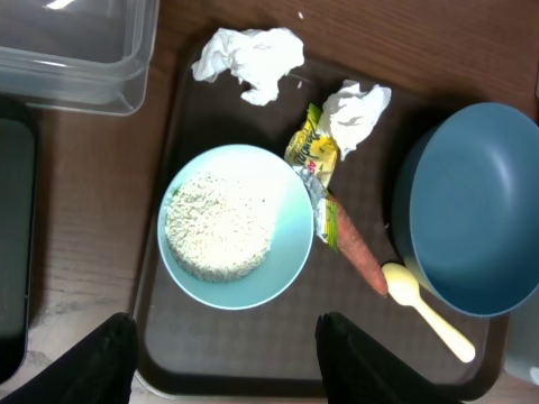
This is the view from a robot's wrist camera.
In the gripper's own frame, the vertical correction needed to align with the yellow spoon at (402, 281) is 15 centimeters down.
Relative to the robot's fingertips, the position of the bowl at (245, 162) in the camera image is higher.
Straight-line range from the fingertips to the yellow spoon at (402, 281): 31 centimeters.
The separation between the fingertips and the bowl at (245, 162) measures 20 centimeters.
